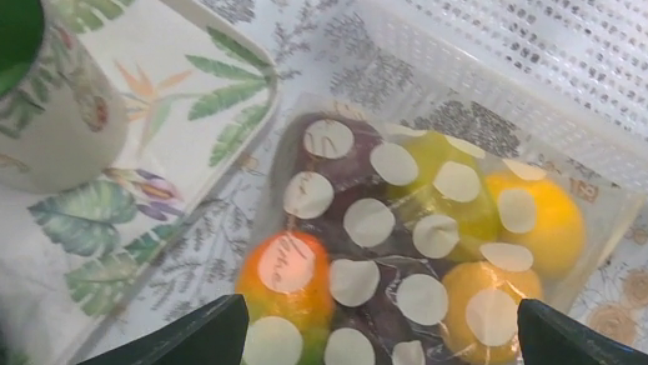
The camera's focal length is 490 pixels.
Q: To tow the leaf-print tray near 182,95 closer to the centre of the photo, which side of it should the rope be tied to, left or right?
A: right
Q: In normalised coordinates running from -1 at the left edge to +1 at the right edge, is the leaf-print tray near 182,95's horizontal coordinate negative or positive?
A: negative
